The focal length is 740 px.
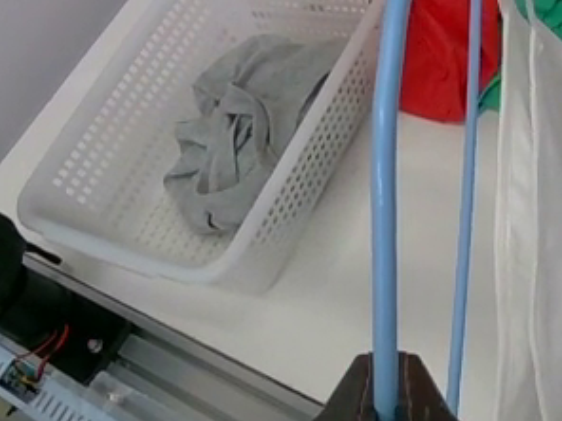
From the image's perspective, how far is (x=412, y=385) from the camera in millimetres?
116

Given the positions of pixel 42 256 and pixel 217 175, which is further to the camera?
pixel 42 256

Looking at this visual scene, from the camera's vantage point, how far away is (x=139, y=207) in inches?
30.75

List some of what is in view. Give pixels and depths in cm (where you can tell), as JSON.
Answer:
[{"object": "blue hanger", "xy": [392, 99]}, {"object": "grey garment", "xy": [230, 129], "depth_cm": 68.8}, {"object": "white basket", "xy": [118, 148], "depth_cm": 77.4}]

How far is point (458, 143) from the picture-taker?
2.138 ft

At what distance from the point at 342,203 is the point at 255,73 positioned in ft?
0.480

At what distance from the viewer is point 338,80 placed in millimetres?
610

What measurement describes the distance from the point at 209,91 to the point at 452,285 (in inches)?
13.48

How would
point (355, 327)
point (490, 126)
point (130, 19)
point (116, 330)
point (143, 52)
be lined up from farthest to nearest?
point (130, 19), point (143, 52), point (116, 330), point (490, 126), point (355, 327)

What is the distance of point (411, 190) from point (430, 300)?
113 millimetres

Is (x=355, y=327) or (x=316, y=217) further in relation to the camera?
(x=316, y=217)

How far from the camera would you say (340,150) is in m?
0.688

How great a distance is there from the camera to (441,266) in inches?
23.25

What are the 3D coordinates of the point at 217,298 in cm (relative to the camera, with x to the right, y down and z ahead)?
(-5.6, 8.0, 68.1)

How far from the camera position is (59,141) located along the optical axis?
2.423 ft

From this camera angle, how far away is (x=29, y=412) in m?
0.705

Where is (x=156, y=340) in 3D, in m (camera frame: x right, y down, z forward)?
(-0.110, 0.118, 0.682)

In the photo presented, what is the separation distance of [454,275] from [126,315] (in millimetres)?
315
